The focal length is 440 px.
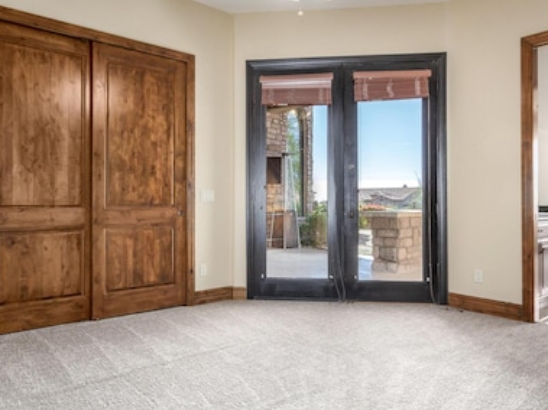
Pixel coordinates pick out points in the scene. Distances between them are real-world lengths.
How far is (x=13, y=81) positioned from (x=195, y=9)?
1989 millimetres

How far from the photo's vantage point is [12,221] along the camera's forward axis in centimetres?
331

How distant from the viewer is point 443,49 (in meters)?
4.62

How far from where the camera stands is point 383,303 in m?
4.59

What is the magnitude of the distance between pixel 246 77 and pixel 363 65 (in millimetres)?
1229

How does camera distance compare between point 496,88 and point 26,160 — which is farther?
point 496,88

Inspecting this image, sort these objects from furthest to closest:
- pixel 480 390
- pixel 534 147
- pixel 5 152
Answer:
pixel 534 147
pixel 5 152
pixel 480 390

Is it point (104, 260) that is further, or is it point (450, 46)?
point (450, 46)

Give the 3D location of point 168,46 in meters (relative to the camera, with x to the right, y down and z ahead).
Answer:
(-1.05, -1.56, 4.28)

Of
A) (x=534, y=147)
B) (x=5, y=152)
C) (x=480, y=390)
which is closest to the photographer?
(x=480, y=390)

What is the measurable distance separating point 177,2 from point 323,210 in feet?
8.50

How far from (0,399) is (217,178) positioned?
290 centimetres

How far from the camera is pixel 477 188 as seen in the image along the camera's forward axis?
4432 mm

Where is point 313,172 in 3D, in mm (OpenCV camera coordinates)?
(402, -347, 4743)

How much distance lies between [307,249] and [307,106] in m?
1.53

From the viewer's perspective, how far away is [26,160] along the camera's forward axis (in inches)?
133

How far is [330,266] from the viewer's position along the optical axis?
470 cm

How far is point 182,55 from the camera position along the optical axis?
4376 millimetres

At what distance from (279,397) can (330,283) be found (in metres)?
2.42

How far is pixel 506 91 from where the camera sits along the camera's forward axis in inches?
168

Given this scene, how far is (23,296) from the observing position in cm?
338

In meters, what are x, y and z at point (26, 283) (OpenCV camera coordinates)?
(-1.99, 0.63, 3.39)
